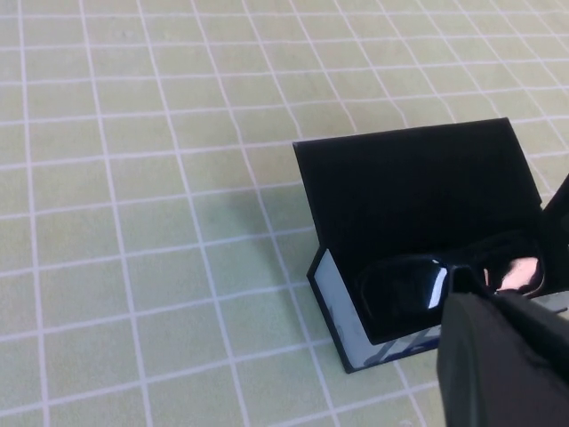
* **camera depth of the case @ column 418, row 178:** 12.7 inches.
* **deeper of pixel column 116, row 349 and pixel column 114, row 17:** Pixel column 114, row 17.
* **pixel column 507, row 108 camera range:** 18.6 inches.
